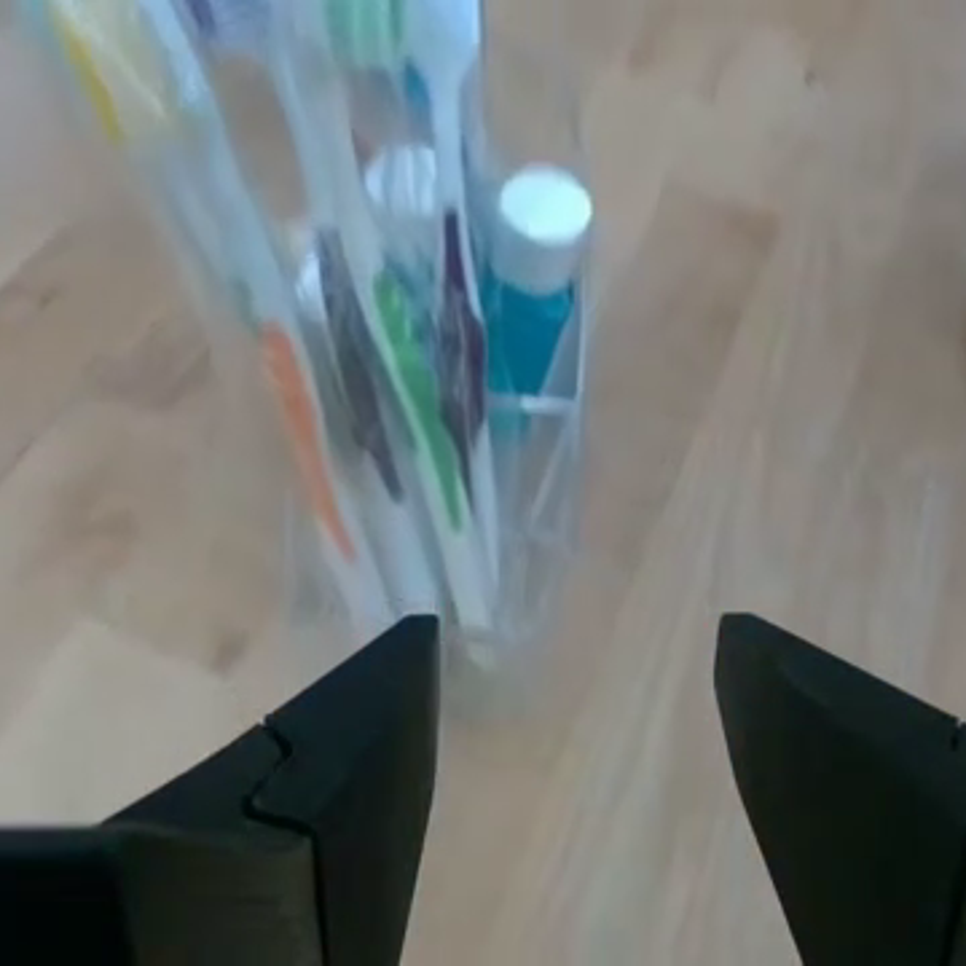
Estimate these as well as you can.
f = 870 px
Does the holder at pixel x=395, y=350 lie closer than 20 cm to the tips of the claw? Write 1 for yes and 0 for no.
1
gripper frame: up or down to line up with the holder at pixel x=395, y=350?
up
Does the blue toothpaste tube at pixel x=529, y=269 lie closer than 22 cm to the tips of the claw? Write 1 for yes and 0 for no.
1
